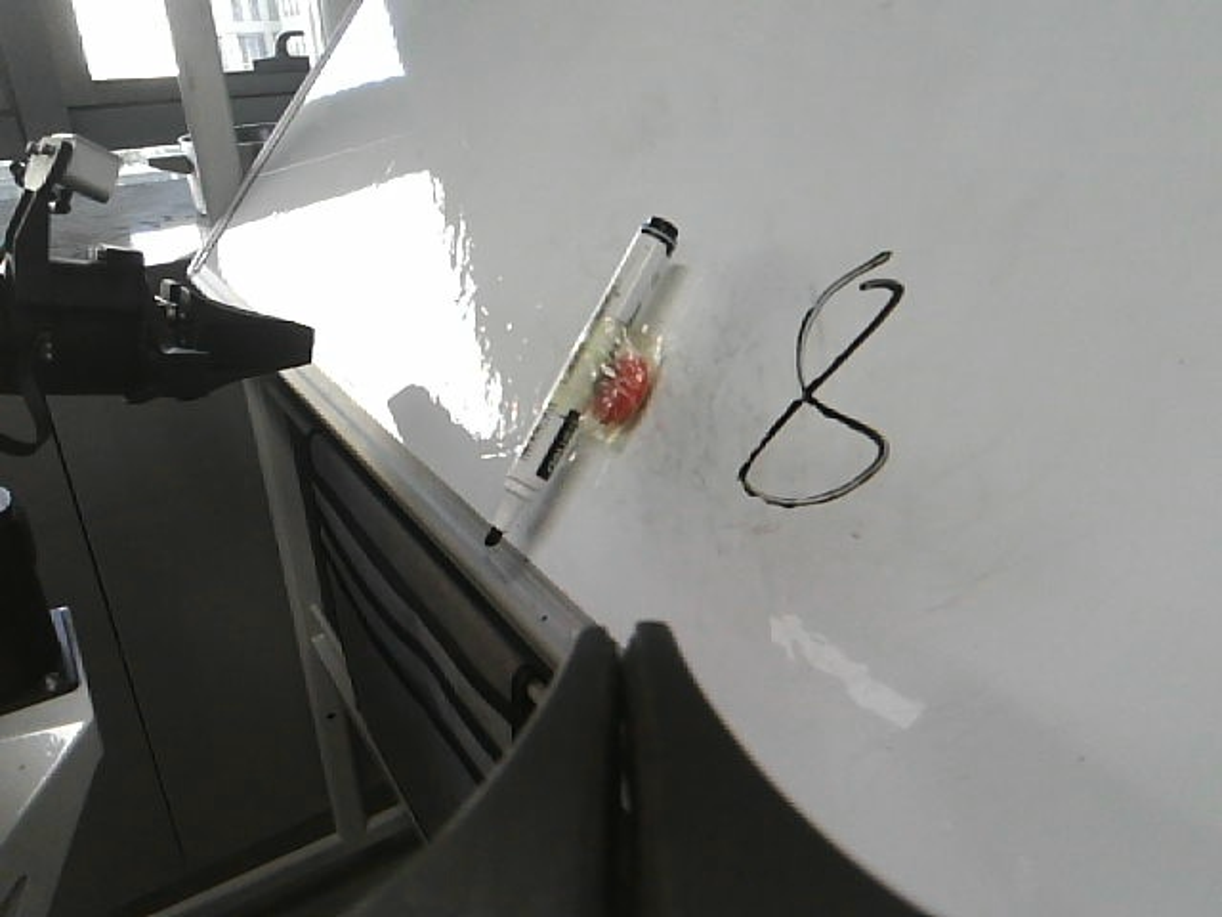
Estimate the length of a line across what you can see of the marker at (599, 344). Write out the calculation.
Physical size ≈ 14.7 cm
Endpoints: (491, 545), (666, 222)
Size in pixels = √((666 - 491)² + (545 - 222)²) = 367 px
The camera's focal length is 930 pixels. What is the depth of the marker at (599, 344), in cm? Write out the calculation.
Distance from the camera = focal length × physical size / size in pixels = 930 × 14.7 / 367 = 37.3 cm
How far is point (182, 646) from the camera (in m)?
1.042
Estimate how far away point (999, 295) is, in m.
0.267
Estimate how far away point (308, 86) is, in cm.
88.1
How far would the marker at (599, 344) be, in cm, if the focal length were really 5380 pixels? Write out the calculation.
Distance from the camera = focal length × physical size / size in pixels = 5380 × 14.7 / 367 = 215.5 cm
